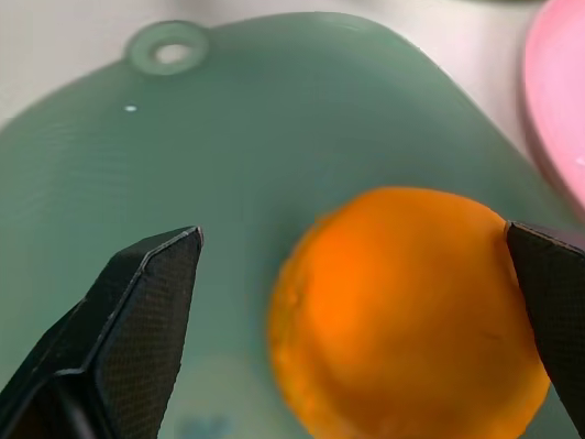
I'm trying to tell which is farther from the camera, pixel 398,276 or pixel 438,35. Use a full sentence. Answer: Ranking pixel 398,276 and pixel 438,35 by depth, the farther comes out as pixel 438,35.
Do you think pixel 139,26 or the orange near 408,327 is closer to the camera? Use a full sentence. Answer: Checking pixel 139,26 against the orange near 408,327, the one with less depth is the orange near 408,327.
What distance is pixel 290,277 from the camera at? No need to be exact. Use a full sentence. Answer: Pixel 290,277 appears at a camera distance of 10 centimetres.
